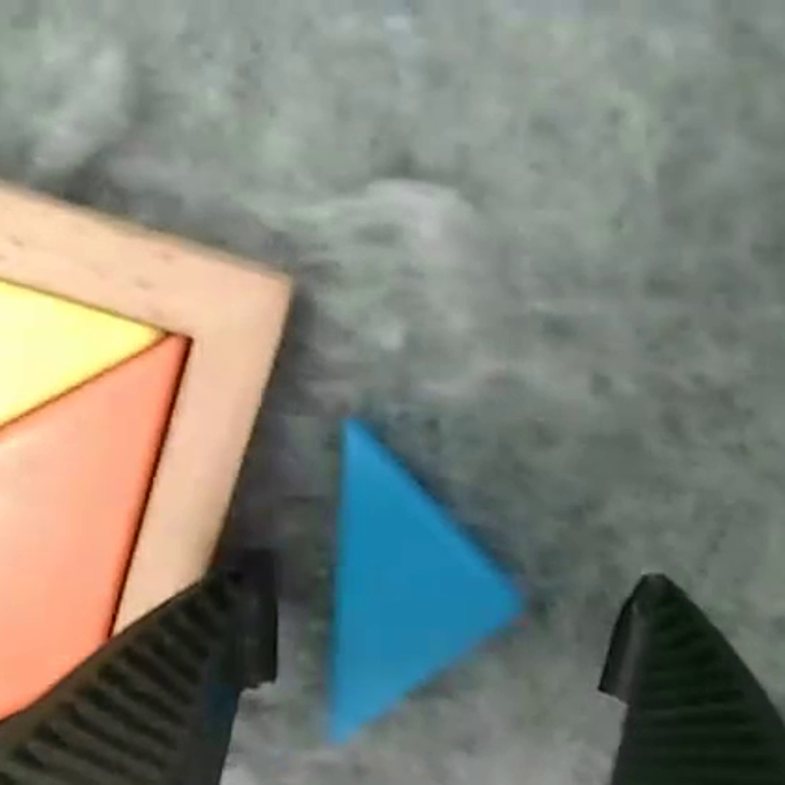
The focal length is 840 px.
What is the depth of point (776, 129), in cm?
10.5
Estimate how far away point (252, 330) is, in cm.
10.5
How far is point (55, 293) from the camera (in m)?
0.103
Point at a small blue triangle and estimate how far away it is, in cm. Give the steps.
Location: (405, 588)
Edges: (333, 580), (518, 590)
Size in pixels = √((518 − 333)² + (590 − 580)²) = 185 px
True size ≈ 2.6 cm
Depth = focal length × true size ÷ size in pixels = 840 × 2.6 ÷ 185 = 11.8 cm
